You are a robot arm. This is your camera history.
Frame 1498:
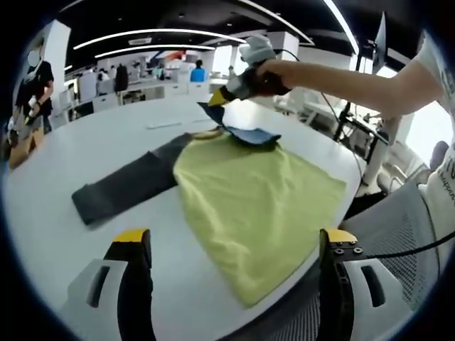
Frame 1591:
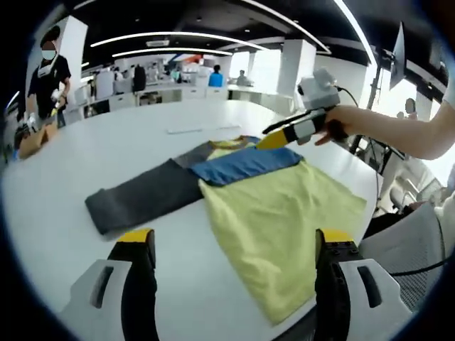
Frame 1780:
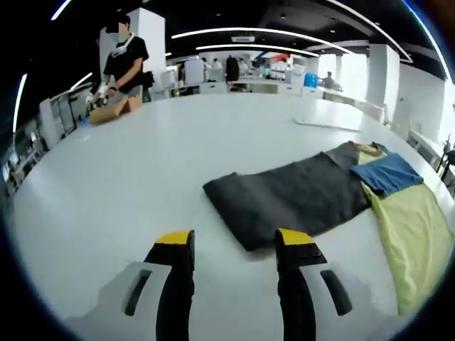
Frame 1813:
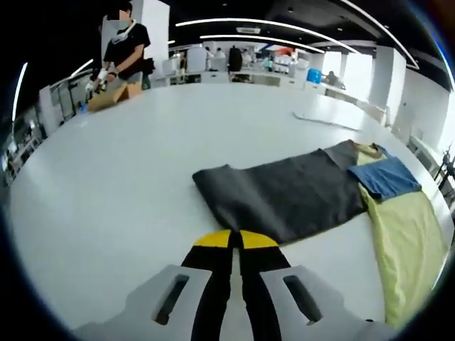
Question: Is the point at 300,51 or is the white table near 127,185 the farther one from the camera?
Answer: the point at 300,51

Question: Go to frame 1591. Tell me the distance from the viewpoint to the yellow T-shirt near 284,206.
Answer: about 26.4 cm

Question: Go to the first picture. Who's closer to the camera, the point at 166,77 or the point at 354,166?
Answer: the point at 354,166

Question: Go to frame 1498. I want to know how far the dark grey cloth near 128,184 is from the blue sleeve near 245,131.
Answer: about 39.0 cm

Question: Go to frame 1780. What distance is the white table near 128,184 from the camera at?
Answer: about 20.1 cm

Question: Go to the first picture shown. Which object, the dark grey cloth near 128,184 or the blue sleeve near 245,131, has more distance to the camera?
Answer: the blue sleeve

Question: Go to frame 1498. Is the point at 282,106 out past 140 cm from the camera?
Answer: yes

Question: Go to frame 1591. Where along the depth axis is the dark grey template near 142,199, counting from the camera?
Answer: about 22.7 cm

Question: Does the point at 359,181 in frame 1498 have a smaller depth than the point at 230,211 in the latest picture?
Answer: no

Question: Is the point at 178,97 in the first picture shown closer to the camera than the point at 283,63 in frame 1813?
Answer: yes

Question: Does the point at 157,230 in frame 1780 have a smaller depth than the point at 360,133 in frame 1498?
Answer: yes

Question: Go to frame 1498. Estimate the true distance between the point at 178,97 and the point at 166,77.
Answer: about 490.7 cm

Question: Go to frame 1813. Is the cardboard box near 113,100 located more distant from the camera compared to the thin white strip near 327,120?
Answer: yes

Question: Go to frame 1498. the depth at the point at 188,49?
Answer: about 478.5 cm

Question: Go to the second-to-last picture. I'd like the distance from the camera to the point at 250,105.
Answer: about 57.2 cm

